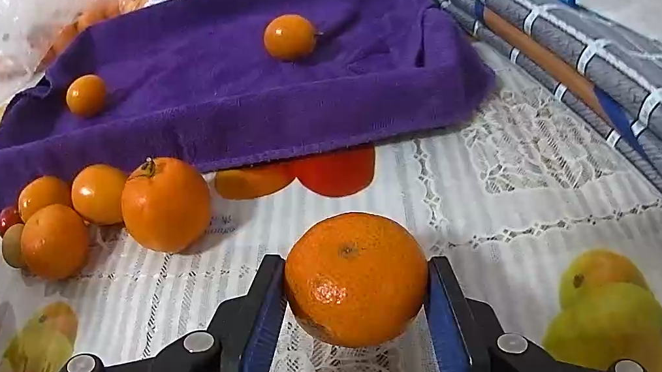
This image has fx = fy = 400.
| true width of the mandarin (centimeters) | 4 |
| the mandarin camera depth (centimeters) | 10 |
